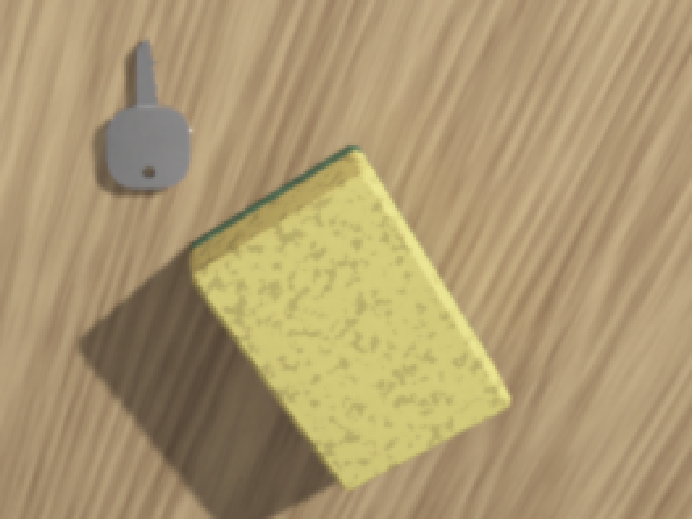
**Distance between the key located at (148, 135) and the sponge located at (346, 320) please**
0.083 m.

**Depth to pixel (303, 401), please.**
0.392 m.

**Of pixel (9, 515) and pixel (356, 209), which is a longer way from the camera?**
Pixel (9, 515).

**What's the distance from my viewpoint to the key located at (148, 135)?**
0.374 m.

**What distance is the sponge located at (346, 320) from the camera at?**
0.382 m.

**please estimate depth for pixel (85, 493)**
0.429 m.

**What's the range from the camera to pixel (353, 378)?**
0.391 m.

